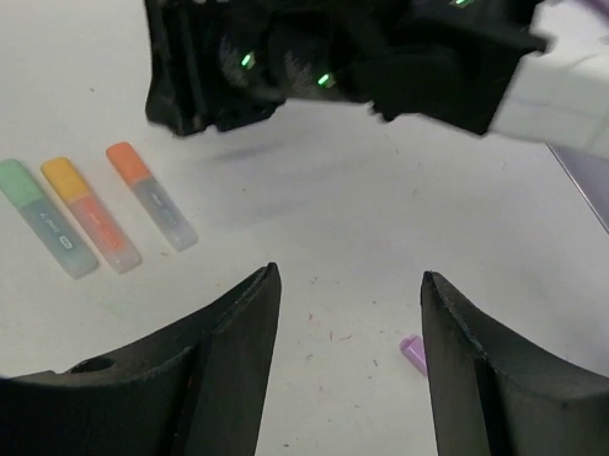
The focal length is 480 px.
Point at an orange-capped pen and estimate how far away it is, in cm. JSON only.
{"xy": [60, 173], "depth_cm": 41.7}
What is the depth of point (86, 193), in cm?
41.9
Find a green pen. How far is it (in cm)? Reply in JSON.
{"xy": [9, 173], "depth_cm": 39.7}
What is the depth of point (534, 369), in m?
0.076
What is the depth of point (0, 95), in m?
0.443
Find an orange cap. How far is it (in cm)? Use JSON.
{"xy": [121, 153], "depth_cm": 44.9}
